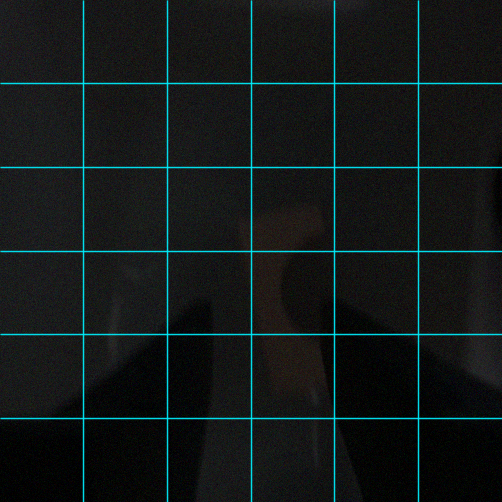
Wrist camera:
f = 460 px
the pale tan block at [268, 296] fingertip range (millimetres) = 78
